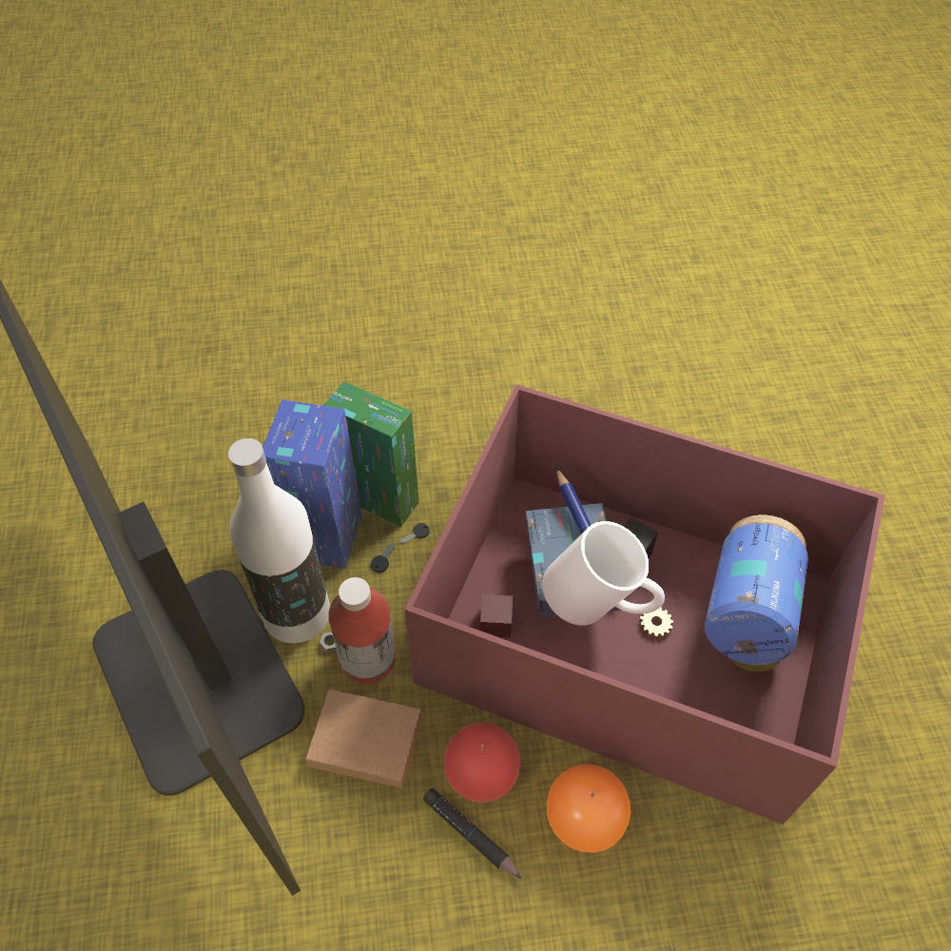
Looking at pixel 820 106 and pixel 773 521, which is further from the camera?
pixel 820 106

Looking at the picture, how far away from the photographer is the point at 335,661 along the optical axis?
3.418ft

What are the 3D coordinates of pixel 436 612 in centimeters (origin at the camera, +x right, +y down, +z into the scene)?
(-4.1, 14.4, 99.8)

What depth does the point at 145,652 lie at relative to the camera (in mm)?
1036

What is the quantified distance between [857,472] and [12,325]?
37.84 inches

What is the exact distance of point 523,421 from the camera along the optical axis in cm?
108.9

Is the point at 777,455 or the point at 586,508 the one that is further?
the point at 777,455

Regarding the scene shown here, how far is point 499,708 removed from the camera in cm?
98.8

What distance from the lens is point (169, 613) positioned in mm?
870

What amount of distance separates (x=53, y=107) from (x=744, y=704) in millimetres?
1481

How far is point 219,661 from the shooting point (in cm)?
97.7

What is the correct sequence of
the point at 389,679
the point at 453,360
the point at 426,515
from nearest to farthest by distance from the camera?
the point at 389,679
the point at 426,515
the point at 453,360

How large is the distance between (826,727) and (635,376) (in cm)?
56.9

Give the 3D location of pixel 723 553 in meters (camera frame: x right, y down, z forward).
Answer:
(0.259, 0.082, 0.996)

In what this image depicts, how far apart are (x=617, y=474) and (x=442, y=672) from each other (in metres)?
0.310

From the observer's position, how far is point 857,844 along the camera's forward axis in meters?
0.931

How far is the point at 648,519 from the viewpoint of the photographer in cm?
114.4
